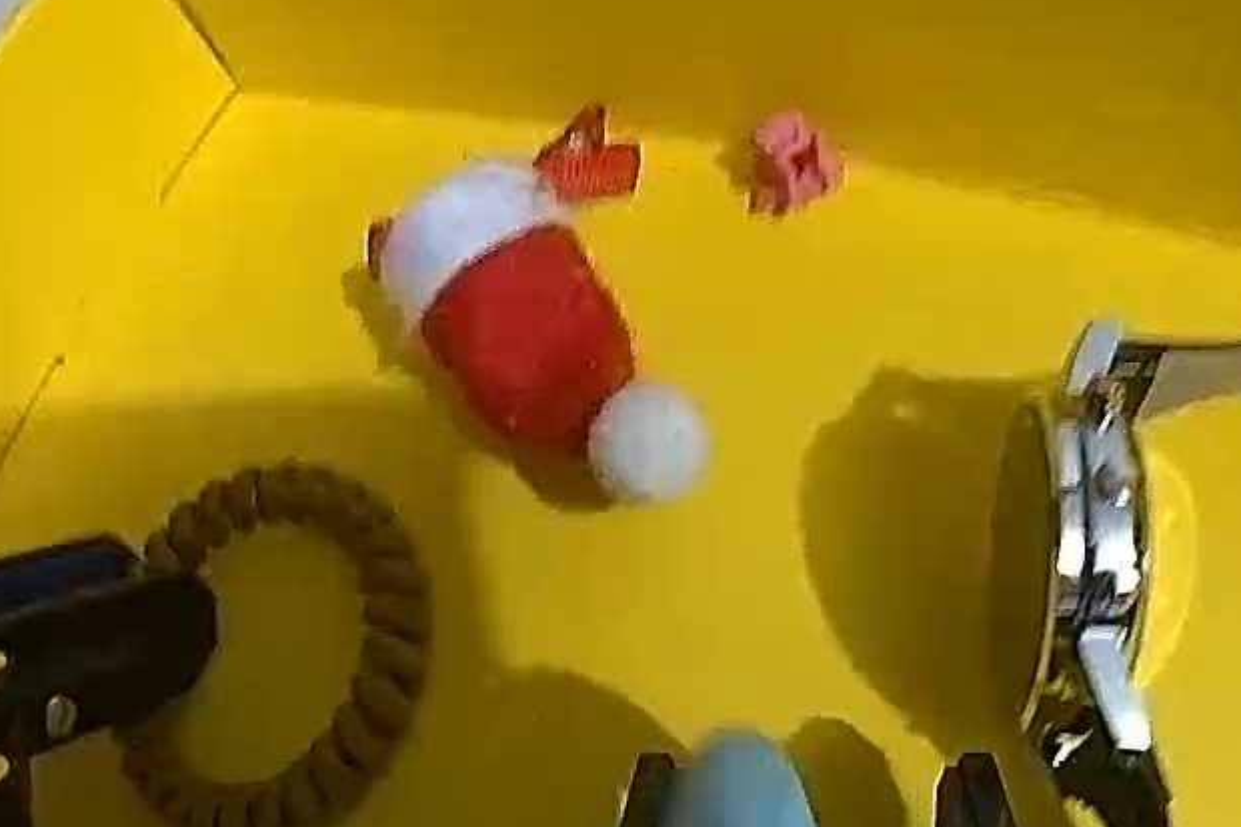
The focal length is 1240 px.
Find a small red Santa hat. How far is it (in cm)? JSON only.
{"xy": [481, 269], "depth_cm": 16.2}
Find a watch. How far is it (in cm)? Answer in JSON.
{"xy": [1071, 549], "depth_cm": 11.1}
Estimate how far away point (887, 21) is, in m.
0.160
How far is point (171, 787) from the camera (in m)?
0.157
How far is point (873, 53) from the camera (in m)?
0.166
